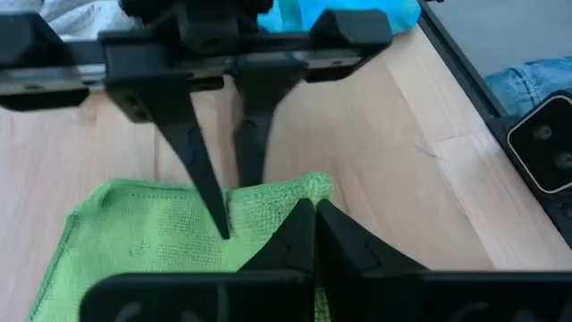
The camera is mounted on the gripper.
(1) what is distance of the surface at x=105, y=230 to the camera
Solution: Roughly 177 millimetres.
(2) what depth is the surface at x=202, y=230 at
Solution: The surface at x=202, y=230 sits about 171 millimetres away.
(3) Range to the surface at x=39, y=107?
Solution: Roughly 138 millimetres.
